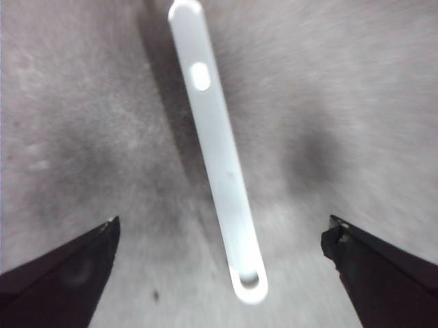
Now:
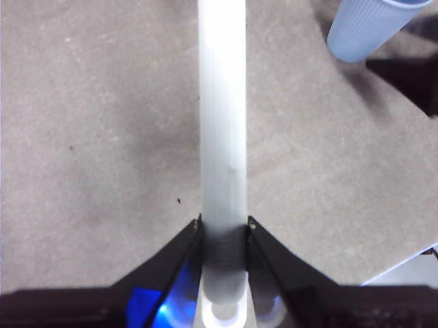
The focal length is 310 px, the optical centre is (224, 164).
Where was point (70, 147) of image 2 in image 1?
out of view
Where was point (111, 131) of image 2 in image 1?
[40, 148]
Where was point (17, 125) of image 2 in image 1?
out of view
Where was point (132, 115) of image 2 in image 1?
[82, 117]
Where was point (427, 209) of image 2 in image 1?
out of view
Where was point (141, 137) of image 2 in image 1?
[97, 164]
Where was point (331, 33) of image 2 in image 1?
out of view
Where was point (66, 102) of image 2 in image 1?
out of view
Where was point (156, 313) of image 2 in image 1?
on the gripper
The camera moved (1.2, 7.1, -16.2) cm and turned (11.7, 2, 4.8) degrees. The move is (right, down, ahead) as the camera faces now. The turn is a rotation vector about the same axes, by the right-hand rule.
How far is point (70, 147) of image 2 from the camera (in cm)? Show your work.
Match in image 1: out of view, so can't triangulate
Depth by eye ~ 32.3 cm
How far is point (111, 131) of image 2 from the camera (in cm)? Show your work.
Match in image 1: (40, 148)
Lens distortion: small
Corrected for the turn = (40, 148) rotated by (-11.7, -2, -4.8) degrees = (24, 229)
Shift in y = 229 - 131 = 98 px
Pixels from centre = 229 - 164 = 65 px
Depth = (focal length * move down - pixels from centre * move ahead) / shift = (310 * 7.1 - 65 * (-16.2)) / 98 = (2201 - (-1053)) / 98 = 3254 / 98 = 33.2 cm
